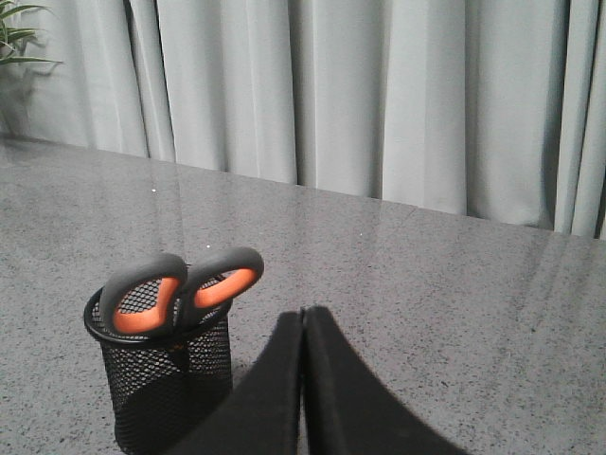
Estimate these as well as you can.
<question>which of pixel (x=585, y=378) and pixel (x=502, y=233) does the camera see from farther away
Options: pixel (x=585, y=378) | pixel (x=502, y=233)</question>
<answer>pixel (x=502, y=233)</answer>
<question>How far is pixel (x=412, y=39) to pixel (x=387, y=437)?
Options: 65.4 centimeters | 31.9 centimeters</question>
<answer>65.4 centimeters</answer>
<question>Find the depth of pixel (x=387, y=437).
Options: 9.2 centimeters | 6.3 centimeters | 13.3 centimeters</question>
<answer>6.3 centimeters</answer>
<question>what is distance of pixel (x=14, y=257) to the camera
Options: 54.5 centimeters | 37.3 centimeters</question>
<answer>54.5 centimeters</answer>
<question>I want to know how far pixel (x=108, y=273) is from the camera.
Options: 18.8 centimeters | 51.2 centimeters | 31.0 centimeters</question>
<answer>51.2 centimeters</answer>
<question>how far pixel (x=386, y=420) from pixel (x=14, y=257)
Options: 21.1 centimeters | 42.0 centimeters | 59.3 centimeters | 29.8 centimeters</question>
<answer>59.3 centimeters</answer>
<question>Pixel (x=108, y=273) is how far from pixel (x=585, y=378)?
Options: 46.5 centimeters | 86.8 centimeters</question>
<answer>46.5 centimeters</answer>
